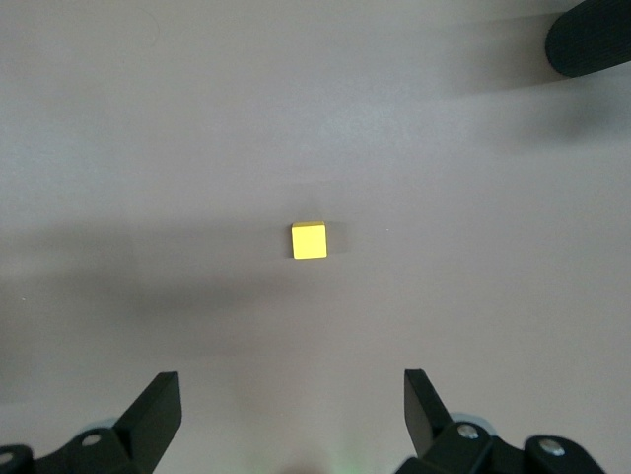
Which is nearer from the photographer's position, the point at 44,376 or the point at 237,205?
the point at 237,205

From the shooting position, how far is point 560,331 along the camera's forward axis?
65.7 cm

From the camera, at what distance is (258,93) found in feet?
1.89

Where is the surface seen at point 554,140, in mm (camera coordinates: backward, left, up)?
(-596, -373, 154)

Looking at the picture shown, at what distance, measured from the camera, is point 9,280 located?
623 millimetres

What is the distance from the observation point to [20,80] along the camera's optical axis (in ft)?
1.85

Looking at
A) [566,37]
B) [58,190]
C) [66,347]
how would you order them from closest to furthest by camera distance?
1. [566,37]
2. [58,190]
3. [66,347]

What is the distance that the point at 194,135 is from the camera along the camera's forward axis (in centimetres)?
58.6

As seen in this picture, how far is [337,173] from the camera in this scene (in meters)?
0.60

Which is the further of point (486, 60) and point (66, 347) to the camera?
point (66, 347)

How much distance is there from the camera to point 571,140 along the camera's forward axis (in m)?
0.60

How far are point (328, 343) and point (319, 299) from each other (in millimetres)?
80

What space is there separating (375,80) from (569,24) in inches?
10.64

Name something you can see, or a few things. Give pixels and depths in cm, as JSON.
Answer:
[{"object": "yellow block", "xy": [309, 240], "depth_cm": 56.8}]

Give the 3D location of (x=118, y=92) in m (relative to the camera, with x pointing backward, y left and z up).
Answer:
(-0.571, 0.301, 0.221)

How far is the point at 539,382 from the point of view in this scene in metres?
0.68

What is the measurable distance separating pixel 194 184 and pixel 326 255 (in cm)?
23.8

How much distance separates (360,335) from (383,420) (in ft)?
0.56
